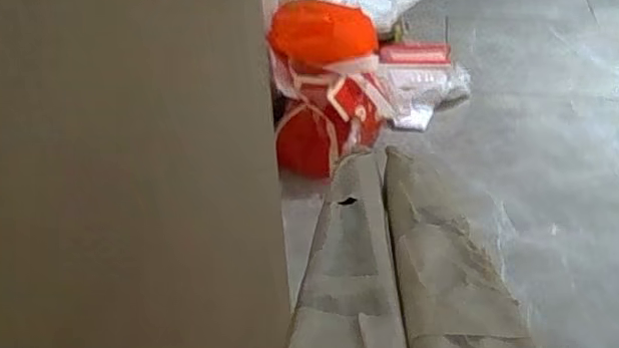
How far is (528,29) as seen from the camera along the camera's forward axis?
5.692 ft

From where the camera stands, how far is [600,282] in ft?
3.331

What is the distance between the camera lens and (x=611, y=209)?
1155 mm

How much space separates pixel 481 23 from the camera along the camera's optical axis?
5.837 ft

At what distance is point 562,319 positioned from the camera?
3.149ft

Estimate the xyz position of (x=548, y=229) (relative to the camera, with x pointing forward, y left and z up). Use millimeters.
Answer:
(1119, -414, -97)

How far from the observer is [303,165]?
1250mm

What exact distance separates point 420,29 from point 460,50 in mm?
152

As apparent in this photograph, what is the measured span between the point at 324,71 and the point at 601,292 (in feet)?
1.899

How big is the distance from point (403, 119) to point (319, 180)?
26.2 centimetres

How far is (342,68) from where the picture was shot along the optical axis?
1.133m

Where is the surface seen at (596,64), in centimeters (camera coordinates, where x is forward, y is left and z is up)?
(157.2, -69.4, 26.2)

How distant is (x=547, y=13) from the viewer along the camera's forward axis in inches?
71.24

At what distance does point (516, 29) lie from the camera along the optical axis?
5.701 feet

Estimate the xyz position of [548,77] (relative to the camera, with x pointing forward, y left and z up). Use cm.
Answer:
(152.9, -56.1, 22.4)
